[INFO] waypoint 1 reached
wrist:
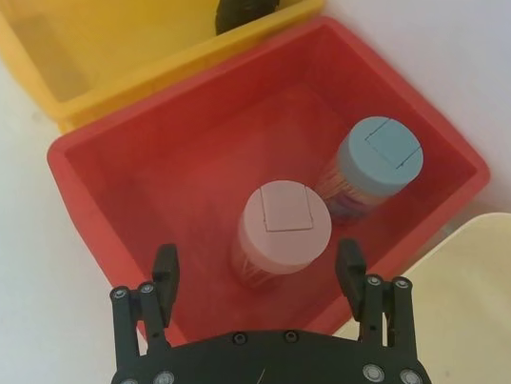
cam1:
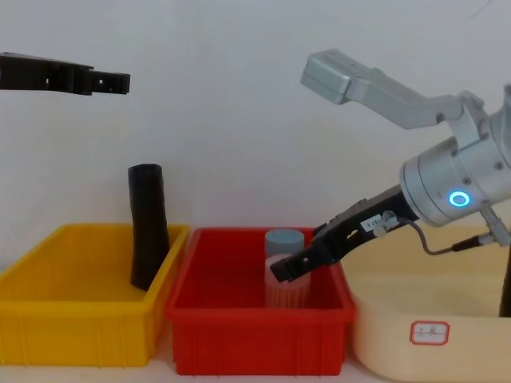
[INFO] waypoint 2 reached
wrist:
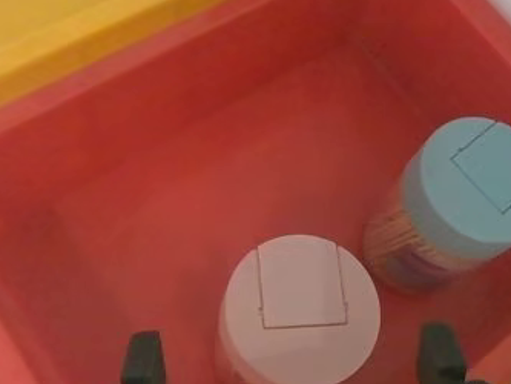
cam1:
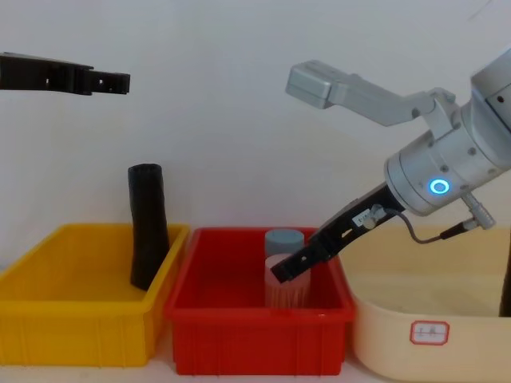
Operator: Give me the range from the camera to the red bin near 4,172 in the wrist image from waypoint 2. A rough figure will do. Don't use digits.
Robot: Two hundred thirty-four millimetres.
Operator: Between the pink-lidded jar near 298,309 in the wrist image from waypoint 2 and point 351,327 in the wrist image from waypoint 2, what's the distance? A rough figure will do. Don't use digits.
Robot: Eighteen millimetres.
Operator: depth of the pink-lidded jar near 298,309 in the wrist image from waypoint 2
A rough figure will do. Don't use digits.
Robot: One hundred eighty-five millimetres.
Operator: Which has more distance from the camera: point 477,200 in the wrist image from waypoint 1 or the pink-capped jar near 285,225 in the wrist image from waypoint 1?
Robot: Point 477,200 in the wrist image from waypoint 1.
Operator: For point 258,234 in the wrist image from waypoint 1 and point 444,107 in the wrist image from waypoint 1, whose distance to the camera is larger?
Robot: Point 444,107 in the wrist image from waypoint 1.
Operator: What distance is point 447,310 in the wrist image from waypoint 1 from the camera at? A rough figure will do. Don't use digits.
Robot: Two hundred eighty-six millimetres.
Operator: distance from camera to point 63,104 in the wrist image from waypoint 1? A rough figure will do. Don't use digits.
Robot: Two hundred twenty-eight millimetres.
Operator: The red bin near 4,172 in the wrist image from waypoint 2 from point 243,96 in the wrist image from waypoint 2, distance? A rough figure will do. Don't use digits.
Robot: One hundred twenty-one millimetres.
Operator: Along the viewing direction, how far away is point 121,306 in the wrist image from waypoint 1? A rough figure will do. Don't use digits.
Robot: One hundred forty-three millimetres.
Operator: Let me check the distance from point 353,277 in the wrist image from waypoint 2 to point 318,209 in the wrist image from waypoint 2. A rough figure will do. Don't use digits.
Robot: Ninety-nine millimetres.
